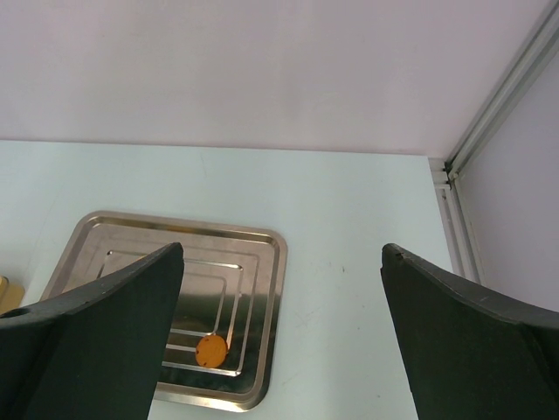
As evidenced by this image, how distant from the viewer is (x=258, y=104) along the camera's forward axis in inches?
22.24

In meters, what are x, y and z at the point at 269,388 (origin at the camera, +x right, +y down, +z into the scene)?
(-0.018, 0.230, 0.444)

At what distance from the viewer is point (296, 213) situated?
1.910ft

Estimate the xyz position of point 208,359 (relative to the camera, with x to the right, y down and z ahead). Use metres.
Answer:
(-0.101, 0.197, 0.456)

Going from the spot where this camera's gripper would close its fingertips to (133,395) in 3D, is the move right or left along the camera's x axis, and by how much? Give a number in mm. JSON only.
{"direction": "left", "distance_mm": 44}

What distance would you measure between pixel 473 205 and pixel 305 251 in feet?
1.016

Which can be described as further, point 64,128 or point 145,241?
point 64,128

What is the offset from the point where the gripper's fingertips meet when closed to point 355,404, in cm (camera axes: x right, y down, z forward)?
(9.3, 23.0, 28.6)

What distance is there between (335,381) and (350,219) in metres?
0.251

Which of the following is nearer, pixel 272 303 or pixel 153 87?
pixel 272 303

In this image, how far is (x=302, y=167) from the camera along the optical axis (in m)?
0.634

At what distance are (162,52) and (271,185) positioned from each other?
10.53 inches

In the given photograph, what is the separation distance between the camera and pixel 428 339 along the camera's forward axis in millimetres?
101

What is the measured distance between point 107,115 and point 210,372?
46.4 cm

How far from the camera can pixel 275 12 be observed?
429 mm

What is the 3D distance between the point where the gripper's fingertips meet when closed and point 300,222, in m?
0.425

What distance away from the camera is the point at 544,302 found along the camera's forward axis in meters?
0.423

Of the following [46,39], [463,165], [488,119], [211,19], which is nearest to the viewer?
[211,19]

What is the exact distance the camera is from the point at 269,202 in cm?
59.4

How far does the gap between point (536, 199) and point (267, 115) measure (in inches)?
16.33

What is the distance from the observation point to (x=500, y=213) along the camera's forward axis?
51.5 cm

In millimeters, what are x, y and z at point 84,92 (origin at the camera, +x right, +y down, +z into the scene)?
(-328, -197, 556)

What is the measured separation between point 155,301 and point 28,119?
0.683 metres

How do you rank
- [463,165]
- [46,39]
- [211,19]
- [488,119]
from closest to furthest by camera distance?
[211,19], [46,39], [488,119], [463,165]

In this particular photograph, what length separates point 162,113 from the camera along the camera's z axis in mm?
590

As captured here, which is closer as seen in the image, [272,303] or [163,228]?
[272,303]

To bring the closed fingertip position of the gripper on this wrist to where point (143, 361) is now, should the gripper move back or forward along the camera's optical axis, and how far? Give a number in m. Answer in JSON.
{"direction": "back", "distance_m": 0.041}
